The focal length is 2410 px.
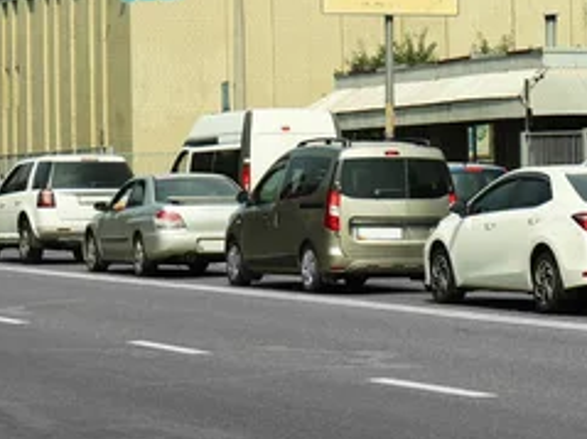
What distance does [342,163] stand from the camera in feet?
91.1

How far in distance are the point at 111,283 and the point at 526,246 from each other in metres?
9.23

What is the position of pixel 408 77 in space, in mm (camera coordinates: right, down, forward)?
(3232, -3990, 67445)

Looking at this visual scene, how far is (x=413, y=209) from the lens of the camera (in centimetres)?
2801

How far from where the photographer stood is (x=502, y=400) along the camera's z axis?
14175mm

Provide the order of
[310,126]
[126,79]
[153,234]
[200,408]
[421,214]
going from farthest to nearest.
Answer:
[126,79]
[310,126]
[153,234]
[421,214]
[200,408]

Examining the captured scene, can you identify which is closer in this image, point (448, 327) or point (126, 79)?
point (448, 327)

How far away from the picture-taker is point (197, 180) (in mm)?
34097

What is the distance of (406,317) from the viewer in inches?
892

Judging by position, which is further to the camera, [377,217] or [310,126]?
[310,126]

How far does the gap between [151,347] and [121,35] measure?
5576 centimetres

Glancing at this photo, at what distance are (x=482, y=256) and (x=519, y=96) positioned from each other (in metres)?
35.3

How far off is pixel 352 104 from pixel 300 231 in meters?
40.7

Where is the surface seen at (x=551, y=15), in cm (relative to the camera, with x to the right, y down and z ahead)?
(838, -663, 7801)

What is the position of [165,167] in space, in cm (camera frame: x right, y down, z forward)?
(-386, -156, 7324)

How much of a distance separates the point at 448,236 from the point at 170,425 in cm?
1183

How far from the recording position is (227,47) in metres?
75.3

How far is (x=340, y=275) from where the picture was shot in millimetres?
28049

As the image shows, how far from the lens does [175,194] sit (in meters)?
33.6

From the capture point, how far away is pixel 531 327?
2087 centimetres

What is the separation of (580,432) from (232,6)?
209ft

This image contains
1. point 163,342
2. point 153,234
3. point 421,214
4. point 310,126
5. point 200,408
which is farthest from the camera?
point 310,126

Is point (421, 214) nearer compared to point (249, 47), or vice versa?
point (421, 214)
